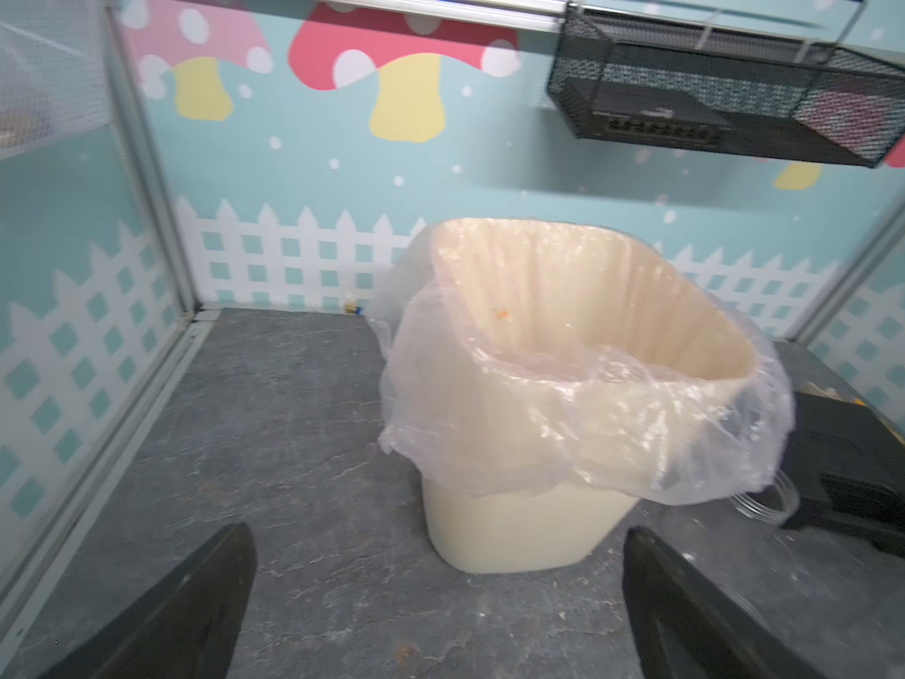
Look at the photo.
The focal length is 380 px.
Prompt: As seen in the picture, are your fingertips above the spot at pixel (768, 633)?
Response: Yes

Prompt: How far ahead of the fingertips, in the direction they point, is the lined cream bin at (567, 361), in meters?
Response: 0.122 metres

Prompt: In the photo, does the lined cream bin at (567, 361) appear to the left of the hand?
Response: No

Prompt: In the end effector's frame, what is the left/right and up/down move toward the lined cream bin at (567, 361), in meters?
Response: Right by 0.075 metres, down by 0.023 metres

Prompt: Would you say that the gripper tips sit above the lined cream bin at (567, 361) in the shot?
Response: No

